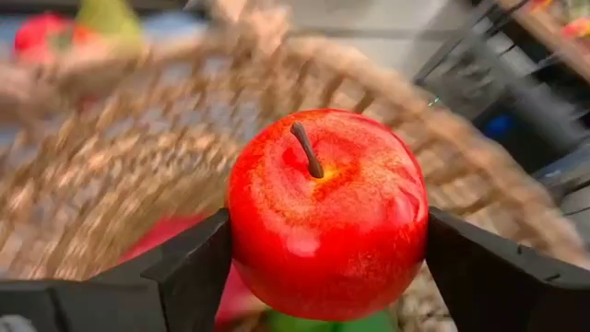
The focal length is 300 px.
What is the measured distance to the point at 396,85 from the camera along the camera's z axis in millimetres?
163

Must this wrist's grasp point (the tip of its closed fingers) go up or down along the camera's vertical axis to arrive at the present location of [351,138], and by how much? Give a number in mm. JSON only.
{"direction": "up", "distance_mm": 28}

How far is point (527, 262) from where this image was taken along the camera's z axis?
0.064m

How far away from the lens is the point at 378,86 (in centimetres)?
16.4

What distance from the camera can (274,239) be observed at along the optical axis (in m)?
0.086

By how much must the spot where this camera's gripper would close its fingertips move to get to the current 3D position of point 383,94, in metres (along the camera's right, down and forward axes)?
(0.037, -0.059, 0.056)

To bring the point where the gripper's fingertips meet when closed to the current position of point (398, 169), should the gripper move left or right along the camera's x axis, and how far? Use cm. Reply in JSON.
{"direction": "right", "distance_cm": 2.1}

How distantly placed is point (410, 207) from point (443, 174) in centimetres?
8.9

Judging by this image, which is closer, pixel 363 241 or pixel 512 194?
pixel 363 241

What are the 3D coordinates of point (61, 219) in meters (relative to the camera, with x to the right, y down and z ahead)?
(-0.176, 0.039, 0.222)

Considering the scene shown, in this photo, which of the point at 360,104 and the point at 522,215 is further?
the point at 360,104

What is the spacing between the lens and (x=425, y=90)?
244.1cm

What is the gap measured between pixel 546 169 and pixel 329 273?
2592 mm

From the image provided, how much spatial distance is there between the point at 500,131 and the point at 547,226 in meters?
2.448

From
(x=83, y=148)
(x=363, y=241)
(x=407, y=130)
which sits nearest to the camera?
(x=363, y=241)

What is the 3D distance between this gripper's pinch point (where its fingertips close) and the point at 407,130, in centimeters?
8.7

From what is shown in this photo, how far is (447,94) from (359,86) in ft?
8.907

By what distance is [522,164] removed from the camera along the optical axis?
205.9 cm

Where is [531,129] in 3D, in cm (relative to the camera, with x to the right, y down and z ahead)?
(157.1, -25.4, 198.3)

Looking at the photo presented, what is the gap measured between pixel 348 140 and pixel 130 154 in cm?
22.4

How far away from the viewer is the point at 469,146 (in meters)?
0.147

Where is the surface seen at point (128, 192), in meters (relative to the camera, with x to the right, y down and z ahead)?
(-0.156, 0.023, 0.275)

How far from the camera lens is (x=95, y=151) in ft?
0.744

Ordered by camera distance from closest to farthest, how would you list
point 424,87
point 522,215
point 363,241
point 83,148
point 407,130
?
point 363,241 < point 522,215 < point 407,130 < point 83,148 < point 424,87

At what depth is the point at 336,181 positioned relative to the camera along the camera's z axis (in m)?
0.089

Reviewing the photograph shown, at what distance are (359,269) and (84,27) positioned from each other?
0.390 m

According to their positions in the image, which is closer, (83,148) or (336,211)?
(336,211)
